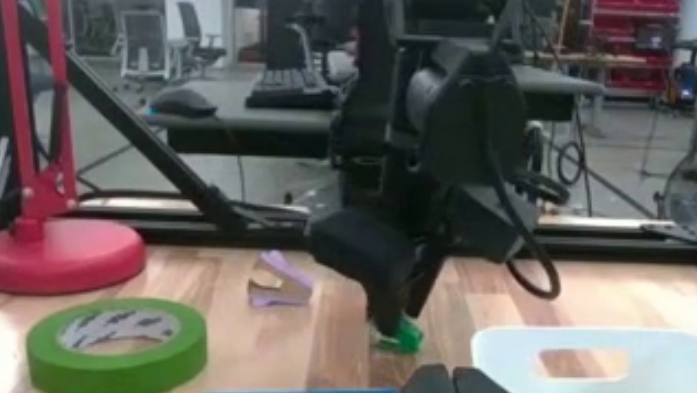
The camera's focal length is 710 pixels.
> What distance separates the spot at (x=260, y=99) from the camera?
127.9 cm
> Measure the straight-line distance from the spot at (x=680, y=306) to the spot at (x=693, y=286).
6.6 cm
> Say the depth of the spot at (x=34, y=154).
66.1 cm
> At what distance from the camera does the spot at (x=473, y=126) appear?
39.1 cm
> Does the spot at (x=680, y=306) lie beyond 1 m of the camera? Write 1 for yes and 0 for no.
0
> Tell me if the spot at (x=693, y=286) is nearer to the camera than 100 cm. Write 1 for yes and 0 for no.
1
